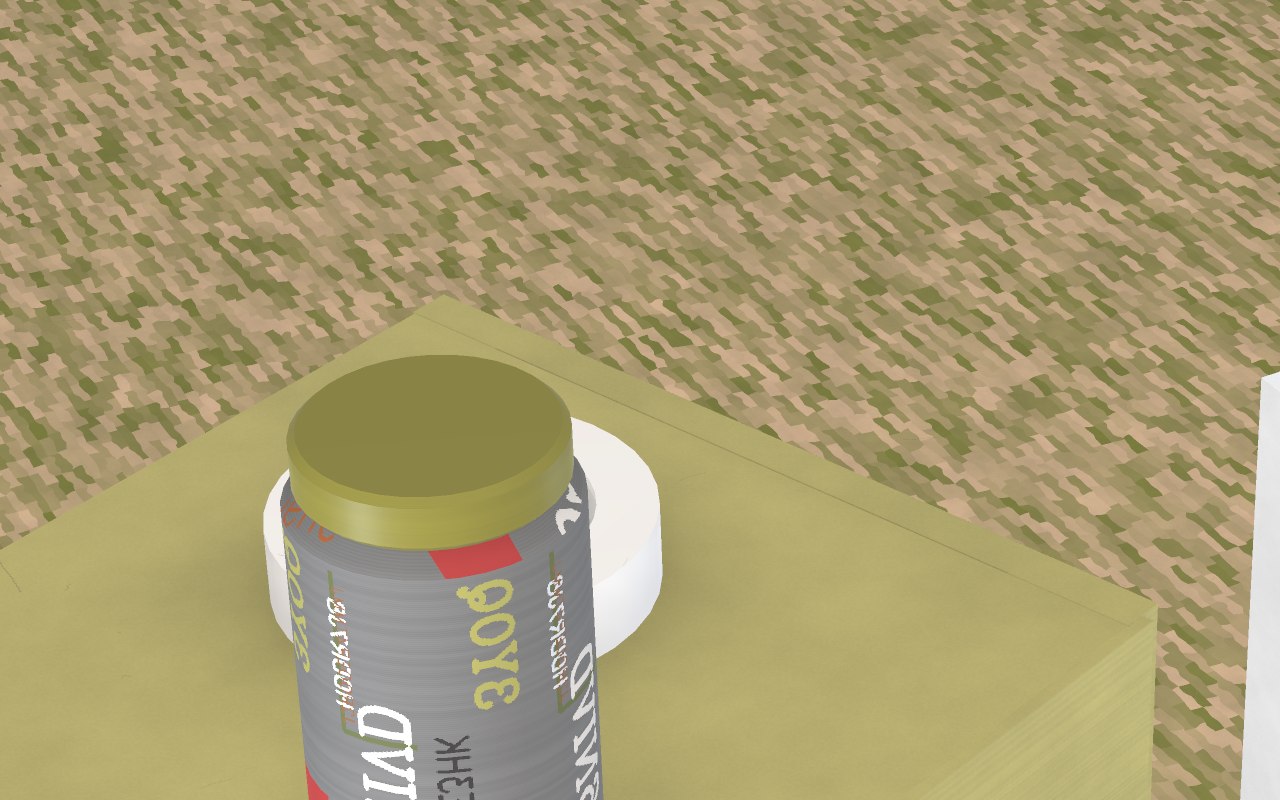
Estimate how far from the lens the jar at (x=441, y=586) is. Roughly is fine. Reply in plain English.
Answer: Approximately 1.0 m.
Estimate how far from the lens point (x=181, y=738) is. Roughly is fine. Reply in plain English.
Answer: Approximately 1.1 m.
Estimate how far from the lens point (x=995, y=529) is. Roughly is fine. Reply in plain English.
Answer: Approximately 3.8 m.
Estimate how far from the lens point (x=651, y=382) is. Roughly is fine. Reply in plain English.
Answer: Approximately 4.0 m.
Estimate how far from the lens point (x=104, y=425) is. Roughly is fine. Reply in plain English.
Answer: Approximately 4.0 m.
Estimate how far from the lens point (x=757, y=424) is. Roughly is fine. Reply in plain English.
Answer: Approximately 4.0 m.
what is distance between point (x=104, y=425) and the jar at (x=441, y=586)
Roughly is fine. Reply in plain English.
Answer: I'd say 3.1 m.
